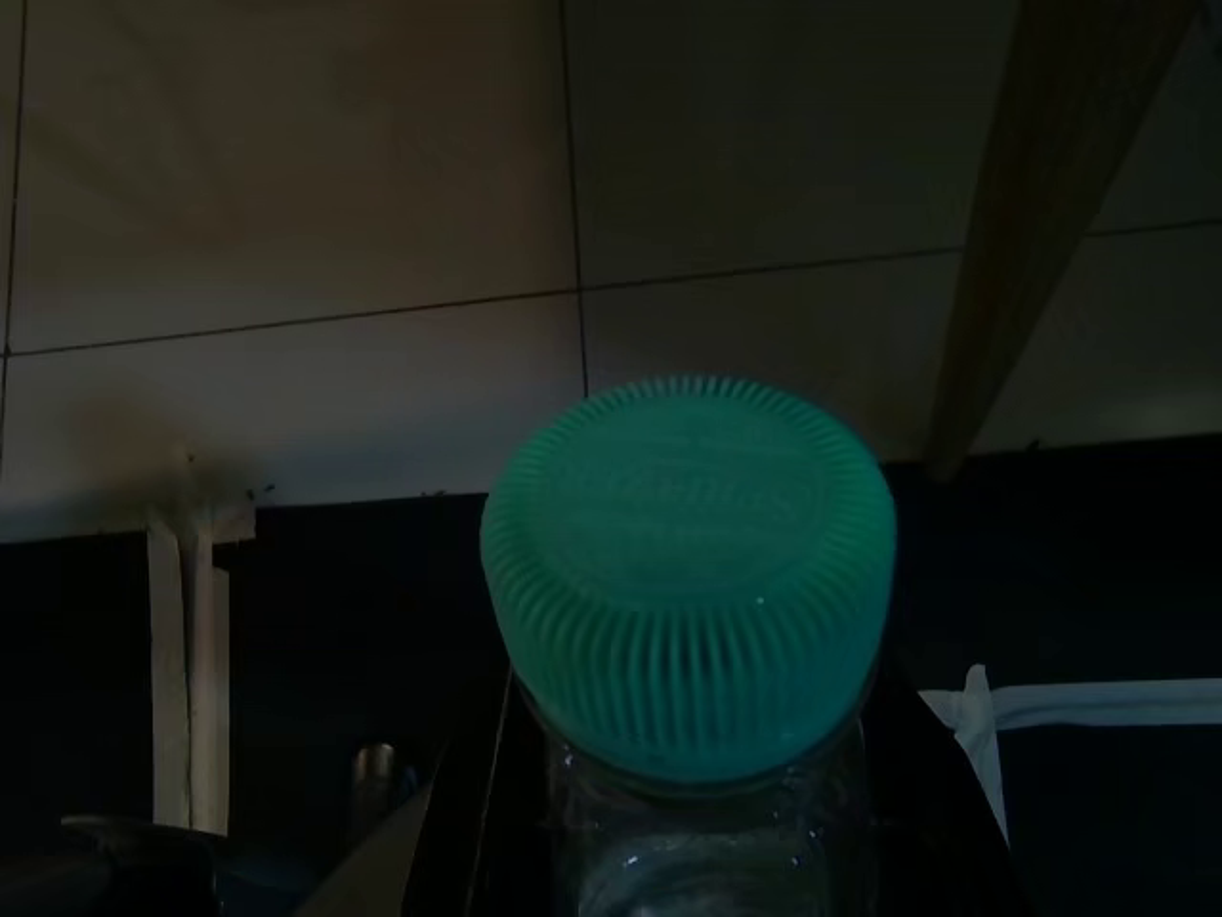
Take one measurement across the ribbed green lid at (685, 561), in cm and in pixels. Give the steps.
True span ≈ 3.9 cm
Edge pixels: (661, 777), (706, 377)
Apparent span = sqrt((706 - 661)^2 + (777 - 377)^2) = 403 px
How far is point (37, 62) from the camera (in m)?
0.802
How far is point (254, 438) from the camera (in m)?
0.677
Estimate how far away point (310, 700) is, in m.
0.635
